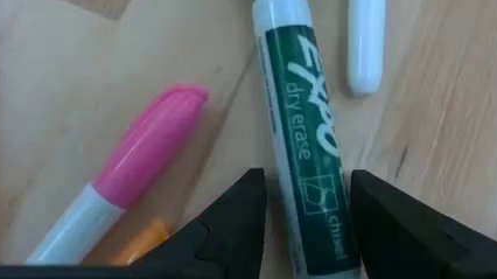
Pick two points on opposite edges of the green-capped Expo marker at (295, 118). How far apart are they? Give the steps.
Physical span: about 1.6 cm
Edges: (268, 123), (331, 112)
Span in pixels = sqrt((331 - 268)^2 + (123 - 112)^2) = 64 px
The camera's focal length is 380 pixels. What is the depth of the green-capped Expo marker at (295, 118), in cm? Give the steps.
Distance from the camera = focal length * physical span / span in pixels = 380 * 1.6 / 64 = 9.5 cm
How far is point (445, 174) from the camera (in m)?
0.110
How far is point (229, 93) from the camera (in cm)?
11.1
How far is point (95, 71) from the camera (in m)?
0.111
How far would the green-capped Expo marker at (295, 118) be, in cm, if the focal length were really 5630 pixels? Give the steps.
Distance from the camera = focal length * physical span / span in pixels = 5630 * 1.6 / 64 = 140.8 cm
